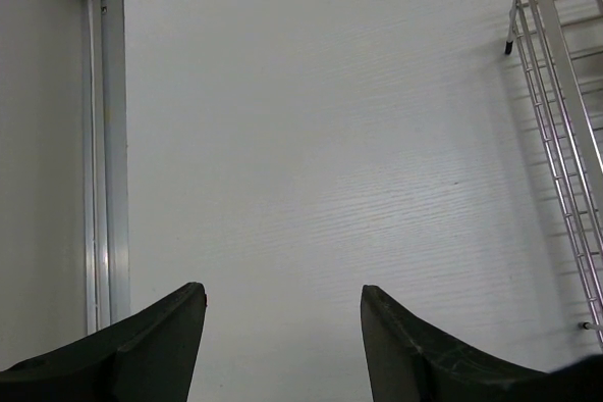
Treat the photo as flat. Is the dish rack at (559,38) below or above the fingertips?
above
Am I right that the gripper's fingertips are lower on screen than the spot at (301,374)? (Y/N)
N
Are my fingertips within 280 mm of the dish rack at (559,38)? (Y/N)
Y
